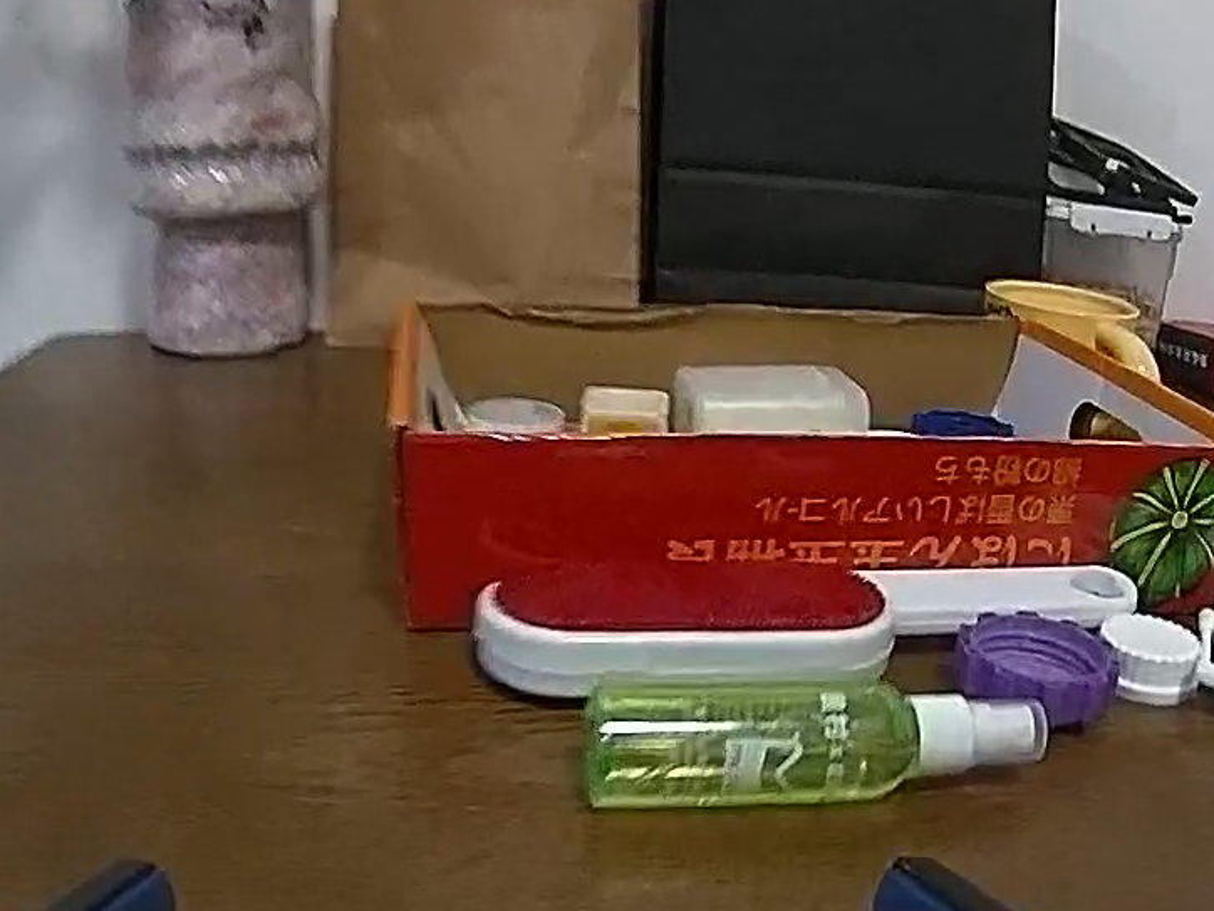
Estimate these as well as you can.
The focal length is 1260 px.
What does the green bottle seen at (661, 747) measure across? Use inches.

roughly 1.2 in

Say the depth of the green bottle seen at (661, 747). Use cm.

32.0 cm from the camera.

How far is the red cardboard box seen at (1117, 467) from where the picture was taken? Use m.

Depth: 0.421 m.

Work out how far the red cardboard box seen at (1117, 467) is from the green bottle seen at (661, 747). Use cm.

Looks like 22.2 cm.

